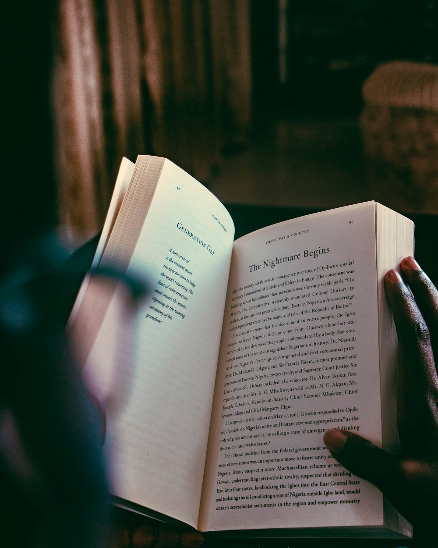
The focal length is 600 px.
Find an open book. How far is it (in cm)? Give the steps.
Position in the image: (242, 358)
Endpoints: (163, 158), (311, 534)
Size in pixels = √((311 - 163)² + (534 - 158)²) = 404 px
True size ≈ 23.0 cm
Distance from the camera = focal length · true size / size in pixels = 600 · 23.0 / 404 = 34.2 cm
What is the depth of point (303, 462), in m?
0.32
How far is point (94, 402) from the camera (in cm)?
31.7
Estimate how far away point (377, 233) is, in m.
0.35
